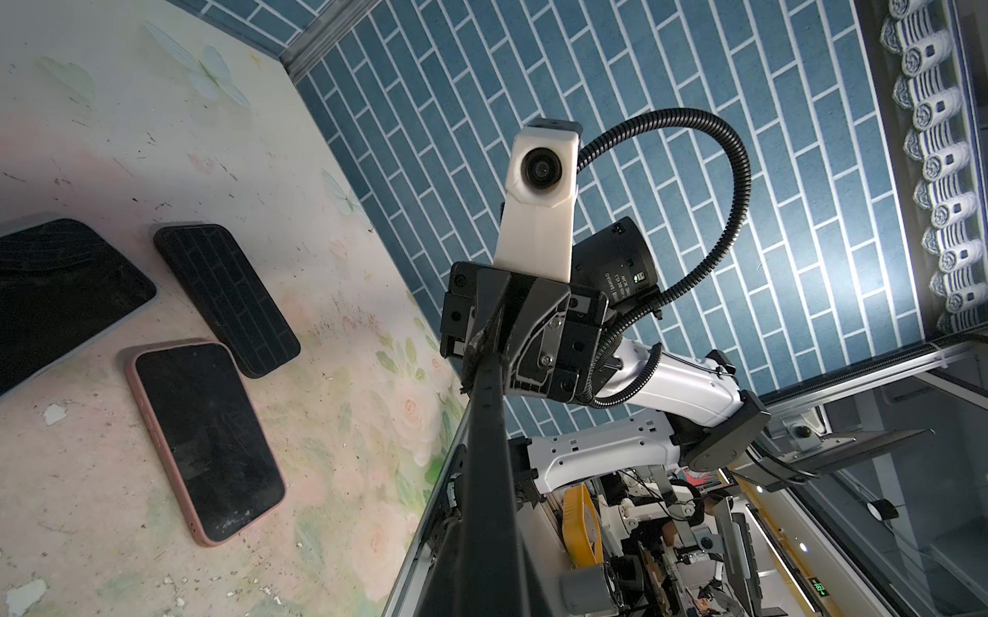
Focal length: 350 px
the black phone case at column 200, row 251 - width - 0.07 m
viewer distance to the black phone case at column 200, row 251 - 0.33 m
